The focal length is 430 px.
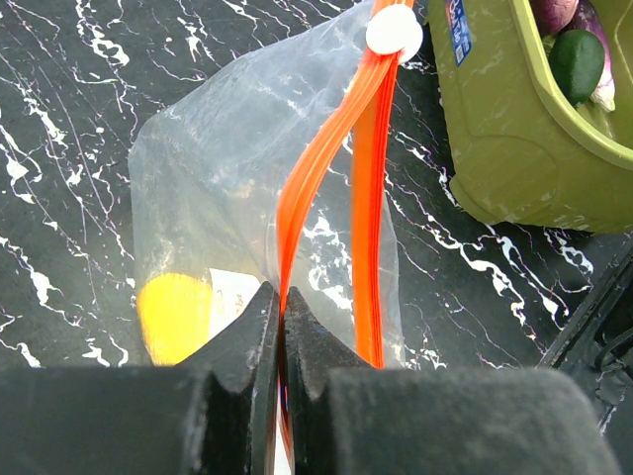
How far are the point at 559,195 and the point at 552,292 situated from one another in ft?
0.41

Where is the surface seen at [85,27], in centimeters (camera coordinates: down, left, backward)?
(-21.7, 23.9, -42.4)

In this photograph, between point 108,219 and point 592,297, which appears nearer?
point 108,219

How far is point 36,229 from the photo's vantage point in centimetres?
33.7

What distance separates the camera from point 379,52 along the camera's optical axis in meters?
0.13

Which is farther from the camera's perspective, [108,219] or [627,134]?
[627,134]

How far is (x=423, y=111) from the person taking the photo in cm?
51.6

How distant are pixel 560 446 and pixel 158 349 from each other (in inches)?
11.81

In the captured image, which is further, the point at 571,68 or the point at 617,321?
the point at 571,68

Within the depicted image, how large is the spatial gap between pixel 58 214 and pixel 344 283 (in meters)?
0.26

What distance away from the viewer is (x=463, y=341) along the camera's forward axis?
41.6cm

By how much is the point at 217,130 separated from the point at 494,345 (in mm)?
340

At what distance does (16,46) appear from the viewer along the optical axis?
0.39 m

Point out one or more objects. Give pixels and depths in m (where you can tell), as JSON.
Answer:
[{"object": "orange-red zipper", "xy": [324, 159]}, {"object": "lemon", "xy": [174, 315], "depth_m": 0.294}, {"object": "white zipper slider", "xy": [395, 30], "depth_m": 0.131}, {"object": "basket wall", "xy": [508, 148], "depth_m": 0.393}]

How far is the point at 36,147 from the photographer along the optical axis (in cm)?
36.2

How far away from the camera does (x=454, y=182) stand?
1.556 ft

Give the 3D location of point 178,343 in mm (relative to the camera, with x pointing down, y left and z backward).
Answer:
(74, 96, -290)

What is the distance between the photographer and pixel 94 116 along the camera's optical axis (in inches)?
15.36
